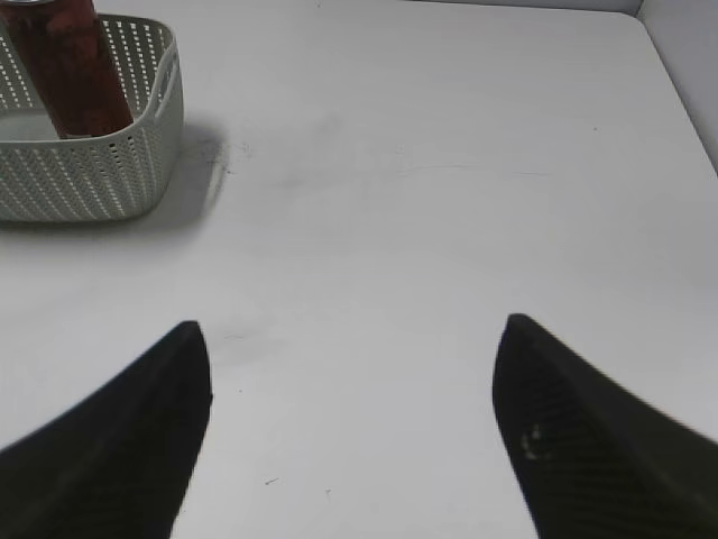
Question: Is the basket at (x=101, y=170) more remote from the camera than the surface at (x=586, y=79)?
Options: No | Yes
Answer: No

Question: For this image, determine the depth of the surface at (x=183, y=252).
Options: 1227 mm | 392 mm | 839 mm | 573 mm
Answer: 392 mm

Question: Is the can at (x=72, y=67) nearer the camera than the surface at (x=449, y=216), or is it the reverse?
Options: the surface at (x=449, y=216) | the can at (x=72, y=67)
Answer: the can at (x=72, y=67)

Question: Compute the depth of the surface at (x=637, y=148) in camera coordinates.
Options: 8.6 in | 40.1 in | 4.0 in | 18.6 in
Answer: 18.6 in

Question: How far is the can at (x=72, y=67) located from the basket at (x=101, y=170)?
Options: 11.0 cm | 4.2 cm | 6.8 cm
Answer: 6.8 cm

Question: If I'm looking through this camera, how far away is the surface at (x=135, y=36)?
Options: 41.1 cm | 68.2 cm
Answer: 41.1 cm

